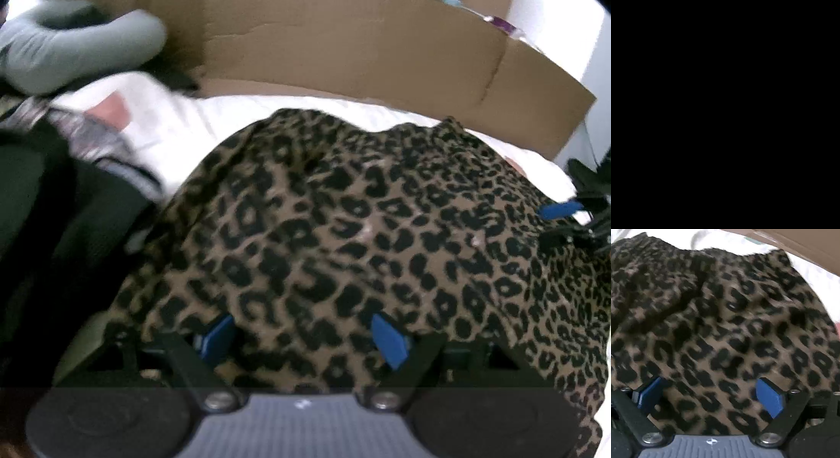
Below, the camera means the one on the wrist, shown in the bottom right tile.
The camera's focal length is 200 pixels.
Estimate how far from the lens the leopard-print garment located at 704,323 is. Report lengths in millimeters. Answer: Its depth is about 214 millimeters.
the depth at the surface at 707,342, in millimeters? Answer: Roughly 205 millimeters from the viewpoint.
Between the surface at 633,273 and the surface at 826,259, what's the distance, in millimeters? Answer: Straight line: 297 millimeters.
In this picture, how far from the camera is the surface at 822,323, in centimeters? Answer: 20.9 centimeters, roughly.
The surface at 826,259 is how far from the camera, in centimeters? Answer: Close to 27.2 centimeters.
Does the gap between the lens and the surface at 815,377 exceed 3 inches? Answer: yep
